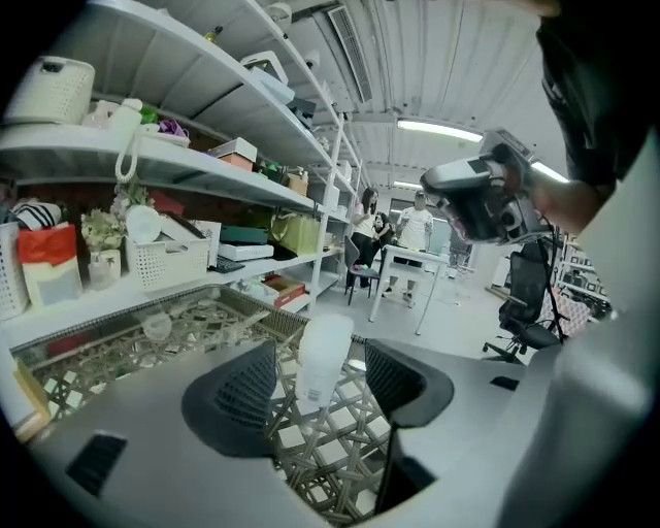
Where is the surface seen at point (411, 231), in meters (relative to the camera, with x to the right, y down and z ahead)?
(1.181, -0.443, 1.942)

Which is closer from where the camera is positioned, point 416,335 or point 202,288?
point 202,288

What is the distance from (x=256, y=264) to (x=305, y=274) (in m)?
1.13

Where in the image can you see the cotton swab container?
[322,356]

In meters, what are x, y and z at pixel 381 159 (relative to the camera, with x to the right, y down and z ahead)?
(1.347, -2.538, 3.239)

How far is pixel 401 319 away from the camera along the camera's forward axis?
1618mm

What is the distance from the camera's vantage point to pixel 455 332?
4.546ft

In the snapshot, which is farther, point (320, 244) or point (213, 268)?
point (320, 244)

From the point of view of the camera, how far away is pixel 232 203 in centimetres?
109.7

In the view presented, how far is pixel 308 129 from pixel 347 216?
4.893ft

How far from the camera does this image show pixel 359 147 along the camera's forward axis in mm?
2927

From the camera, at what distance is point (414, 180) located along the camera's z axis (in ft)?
11.97

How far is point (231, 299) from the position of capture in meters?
0.32

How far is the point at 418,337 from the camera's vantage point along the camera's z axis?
50.76 inches

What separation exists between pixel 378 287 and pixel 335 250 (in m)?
0.69

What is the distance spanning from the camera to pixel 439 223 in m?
4.66

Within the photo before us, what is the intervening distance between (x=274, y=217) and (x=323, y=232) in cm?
45.8
